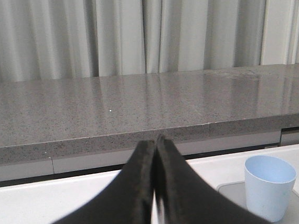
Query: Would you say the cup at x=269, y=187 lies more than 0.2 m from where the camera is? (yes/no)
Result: Yes.
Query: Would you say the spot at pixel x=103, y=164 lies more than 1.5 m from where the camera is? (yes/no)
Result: No.
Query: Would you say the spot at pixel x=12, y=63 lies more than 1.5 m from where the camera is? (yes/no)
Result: No.
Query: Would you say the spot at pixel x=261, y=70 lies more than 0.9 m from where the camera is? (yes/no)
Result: Yes.
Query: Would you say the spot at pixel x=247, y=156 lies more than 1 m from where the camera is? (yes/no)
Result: No.
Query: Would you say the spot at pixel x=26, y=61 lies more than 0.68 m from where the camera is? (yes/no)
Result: Yes.
